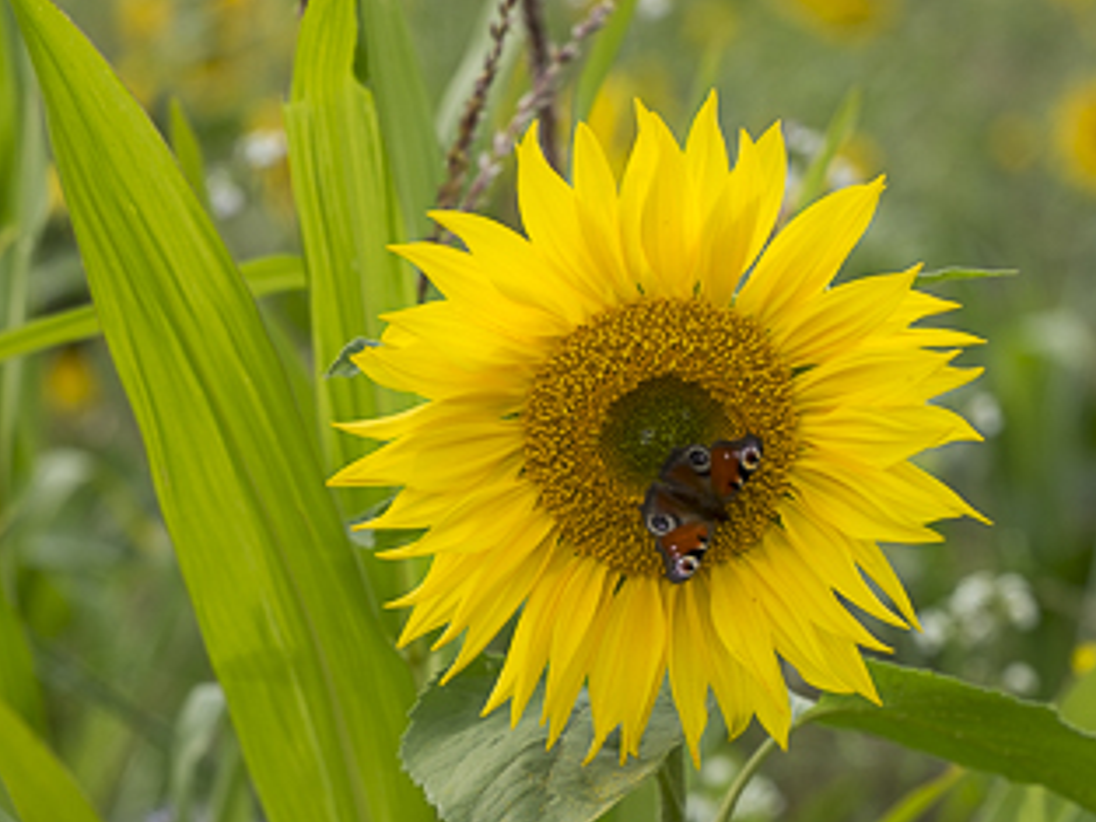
| estimated depth of the sunflower center disc at (x=649, y=421) | 21.5 inches |
| viewer distance to the sunflower at (x=656, y=397) | 21.4 inches |
| larger camera distance the surface at (x=348, y=232) or the surface at (x=681, y=369) | the surface at (x=348, y=232) |
| the broad green leaf at (x=239, y=494) distance from lens | 26.0 inches |
| the surface at (x=558, y=302) camera range | 21.1 inches |
| range to the surface at (x=597, y=407) | 21.3 inches |
| the surface at (x=681, y=369) distance from the sunflower at (x=656, y=397) | 0.3 inches |
